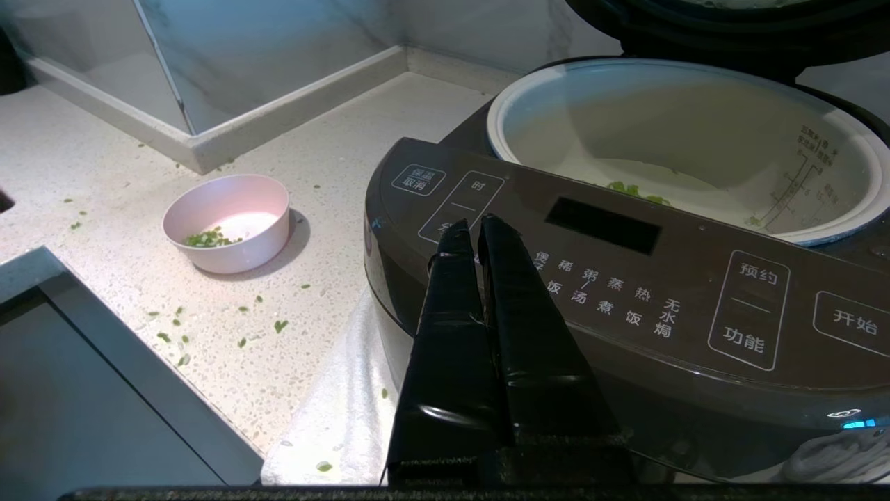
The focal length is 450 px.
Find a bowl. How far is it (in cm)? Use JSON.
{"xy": [239, 204], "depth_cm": 49.0}
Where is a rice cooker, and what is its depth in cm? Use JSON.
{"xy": [684, 176], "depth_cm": 40.6}
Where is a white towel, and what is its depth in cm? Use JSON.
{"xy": [341, 423], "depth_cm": 31.9}
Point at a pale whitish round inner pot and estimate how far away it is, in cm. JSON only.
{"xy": [727, 143], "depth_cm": 36.9}
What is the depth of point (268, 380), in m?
0.353
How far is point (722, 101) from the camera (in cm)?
35.6
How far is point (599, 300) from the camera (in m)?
0.151
